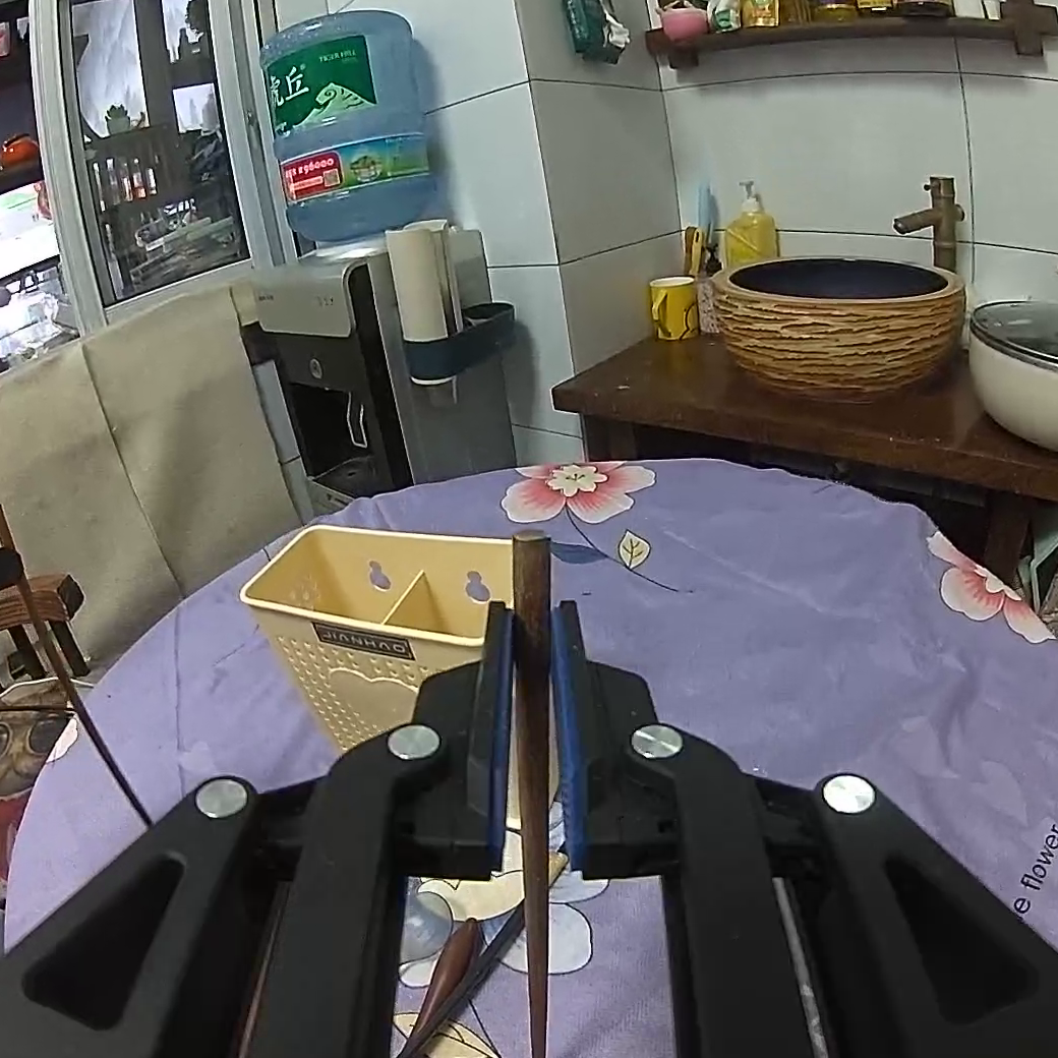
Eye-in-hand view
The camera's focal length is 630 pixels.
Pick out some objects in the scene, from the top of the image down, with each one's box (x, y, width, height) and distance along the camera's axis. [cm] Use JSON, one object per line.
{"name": "blue water jug", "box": [261, 10, 174, 234], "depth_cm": 82.8}
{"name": "yellow soap bottle", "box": [723, 180, 56, 90], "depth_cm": 105.2}
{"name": "paper towel roll", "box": [386, 225, 64, 117], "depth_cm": 85.0}
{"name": "black water dispenser", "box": [256, 230, 260, 283], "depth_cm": 96.1}
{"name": "woven round basin", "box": [714, 257, 251, 143], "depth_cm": 67.7}
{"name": "yellow mug", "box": [649, 276, 51, 65], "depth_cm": 110.9}
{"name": "beige plastic basket", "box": [241, 525, 271, 225], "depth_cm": 26.1}

